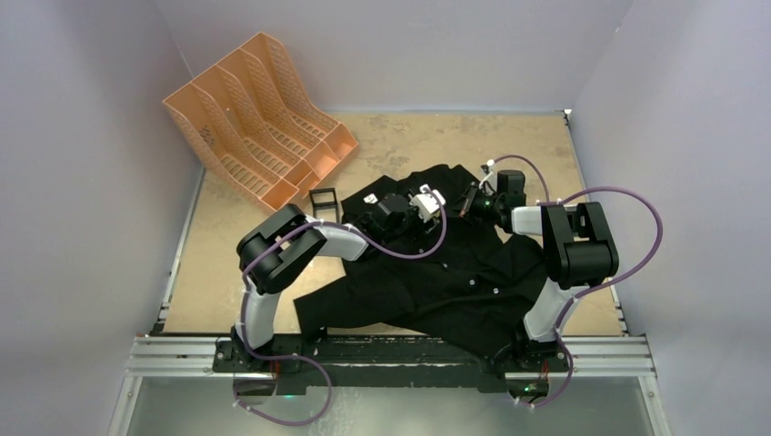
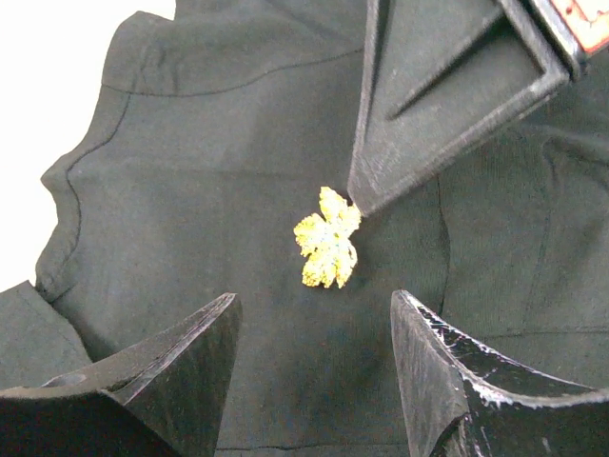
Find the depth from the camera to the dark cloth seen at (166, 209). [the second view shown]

199mm.

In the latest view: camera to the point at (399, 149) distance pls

133mm.

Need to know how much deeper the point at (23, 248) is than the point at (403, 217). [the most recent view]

49mm.

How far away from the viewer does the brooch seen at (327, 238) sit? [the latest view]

175mm.

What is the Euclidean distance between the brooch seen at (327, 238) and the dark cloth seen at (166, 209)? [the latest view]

80mm.

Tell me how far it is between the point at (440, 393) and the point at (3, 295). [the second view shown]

210mm.

